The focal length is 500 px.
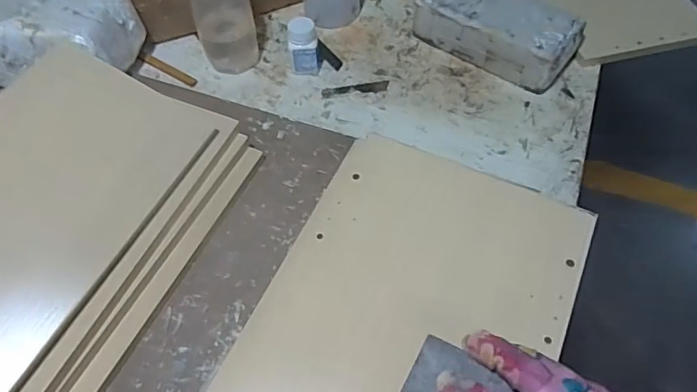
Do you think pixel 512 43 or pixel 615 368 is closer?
pixel 512 43

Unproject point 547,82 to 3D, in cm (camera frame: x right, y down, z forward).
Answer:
(25.4, -14.6, 64.8)

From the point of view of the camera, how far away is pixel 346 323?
1.197 ft

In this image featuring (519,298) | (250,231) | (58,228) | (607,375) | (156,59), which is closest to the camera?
(519,298)

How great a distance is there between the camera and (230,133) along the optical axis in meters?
0.565

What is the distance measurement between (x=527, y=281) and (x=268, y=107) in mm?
413

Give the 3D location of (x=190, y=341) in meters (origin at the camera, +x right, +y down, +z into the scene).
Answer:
(-0.151, 0.138, 0.486)

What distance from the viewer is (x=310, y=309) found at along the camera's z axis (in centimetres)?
37.0

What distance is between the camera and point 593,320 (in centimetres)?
138.7

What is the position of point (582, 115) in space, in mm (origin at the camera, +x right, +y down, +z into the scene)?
(295, -103, 643)

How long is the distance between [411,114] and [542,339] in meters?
0.361

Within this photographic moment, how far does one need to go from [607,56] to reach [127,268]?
25.84 inches

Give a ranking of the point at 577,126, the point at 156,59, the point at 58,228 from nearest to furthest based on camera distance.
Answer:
1. the point at 58,228
2. the point at 577,126
3. the point at 156,59

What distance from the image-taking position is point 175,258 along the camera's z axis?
1.685ft

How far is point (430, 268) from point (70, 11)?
0.526 meters

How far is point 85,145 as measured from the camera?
0.475m

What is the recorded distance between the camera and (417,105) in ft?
2.157

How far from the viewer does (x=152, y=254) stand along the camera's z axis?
497mm

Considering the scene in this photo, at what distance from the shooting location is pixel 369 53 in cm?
71.8

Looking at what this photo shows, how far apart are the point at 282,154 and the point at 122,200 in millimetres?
187

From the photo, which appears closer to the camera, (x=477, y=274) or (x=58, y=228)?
(x=477, y=274)

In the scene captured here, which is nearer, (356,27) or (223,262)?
(223,262)

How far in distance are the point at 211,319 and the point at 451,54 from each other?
0.476 meters
